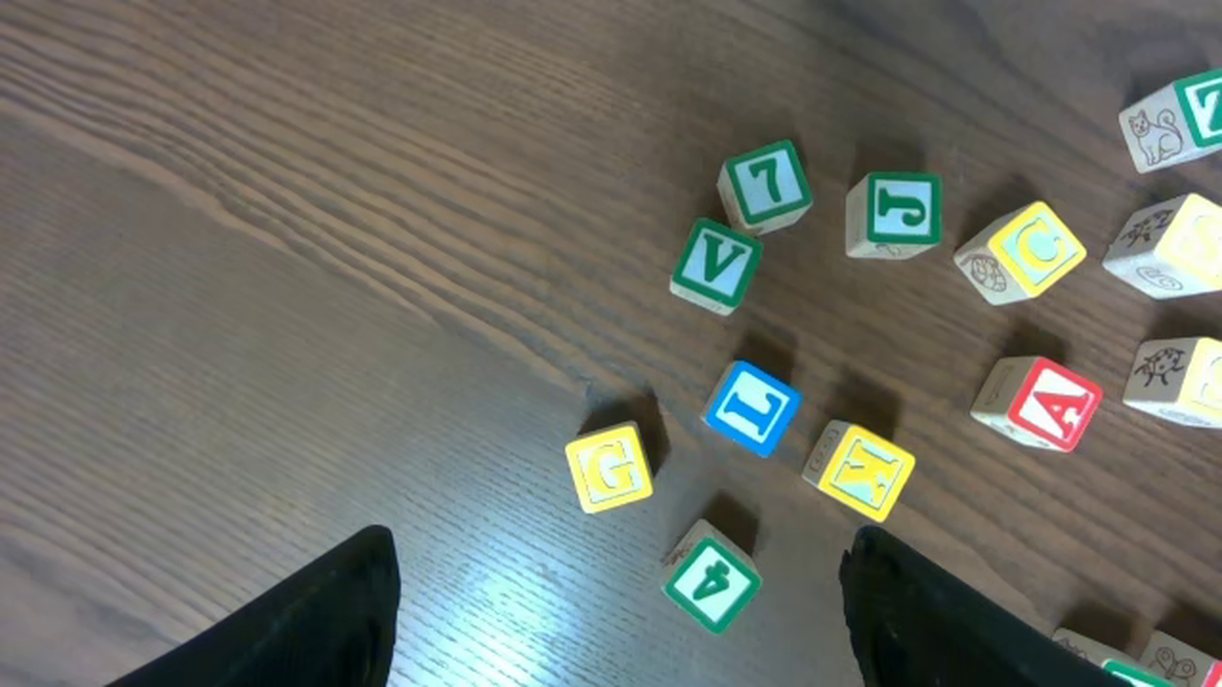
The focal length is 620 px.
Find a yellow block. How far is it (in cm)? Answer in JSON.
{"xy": [608, 466], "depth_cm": 25.5}
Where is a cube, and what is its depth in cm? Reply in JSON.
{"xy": [760, 182], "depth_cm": 25.8}
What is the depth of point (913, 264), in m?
0.282
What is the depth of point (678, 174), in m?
0.291
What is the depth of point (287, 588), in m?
0.072
